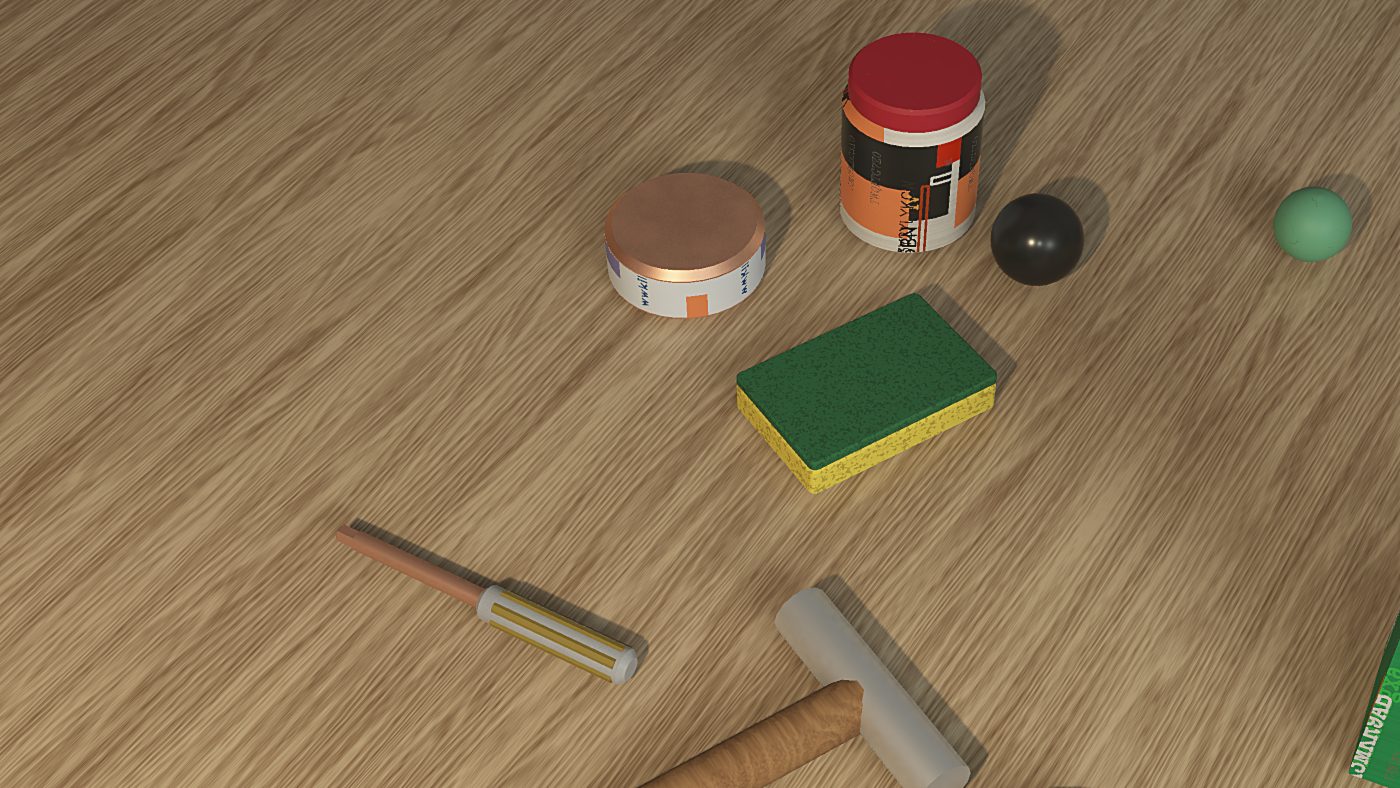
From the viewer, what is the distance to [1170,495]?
93.9 centimetres

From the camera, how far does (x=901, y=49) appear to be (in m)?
1.021

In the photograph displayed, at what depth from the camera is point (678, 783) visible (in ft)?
2.656

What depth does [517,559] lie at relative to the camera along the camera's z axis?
3.035 feet

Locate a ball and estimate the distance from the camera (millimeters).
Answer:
(1037, 239), 1004 millimeters

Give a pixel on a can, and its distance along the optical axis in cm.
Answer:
[685, 245], 101.9 cm

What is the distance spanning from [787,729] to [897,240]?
12.66 inches

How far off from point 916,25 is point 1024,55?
7.0 centimetres

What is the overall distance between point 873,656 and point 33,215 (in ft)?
1.837

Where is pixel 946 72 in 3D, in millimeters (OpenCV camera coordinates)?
(127, -165, 1007)

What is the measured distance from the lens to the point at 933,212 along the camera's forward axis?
1.033 meters

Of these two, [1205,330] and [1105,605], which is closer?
[1105,605]

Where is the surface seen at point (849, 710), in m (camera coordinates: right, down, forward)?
(0.064, 0.135, 0.834)

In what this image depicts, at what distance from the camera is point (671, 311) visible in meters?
1.022

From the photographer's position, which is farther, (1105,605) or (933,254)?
(933,254)

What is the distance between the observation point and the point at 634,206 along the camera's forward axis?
1.041 m

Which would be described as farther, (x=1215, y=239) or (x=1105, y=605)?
(x=1215, y=239)

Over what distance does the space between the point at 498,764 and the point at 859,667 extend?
0.531 feet

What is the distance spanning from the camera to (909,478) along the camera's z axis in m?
0.951
